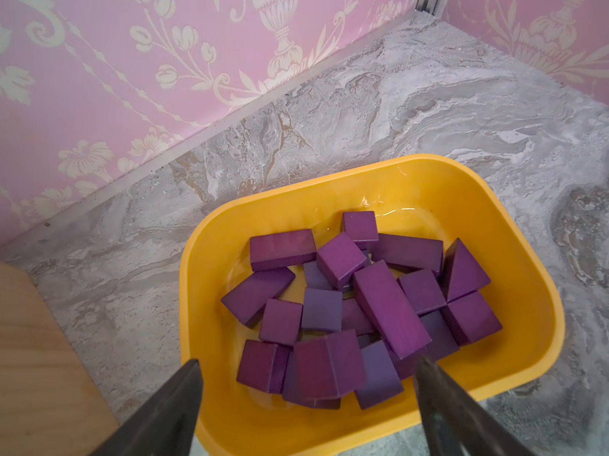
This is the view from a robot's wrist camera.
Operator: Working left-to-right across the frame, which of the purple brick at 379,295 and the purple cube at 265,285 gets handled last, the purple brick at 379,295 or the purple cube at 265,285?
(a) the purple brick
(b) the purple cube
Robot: (a)
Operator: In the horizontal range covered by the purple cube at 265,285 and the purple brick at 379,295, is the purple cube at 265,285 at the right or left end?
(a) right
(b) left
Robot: (b)
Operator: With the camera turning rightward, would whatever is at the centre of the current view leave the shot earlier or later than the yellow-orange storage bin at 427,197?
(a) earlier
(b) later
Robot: (a)
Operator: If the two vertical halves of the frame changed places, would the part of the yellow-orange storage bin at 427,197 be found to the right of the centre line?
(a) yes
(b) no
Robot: (b)
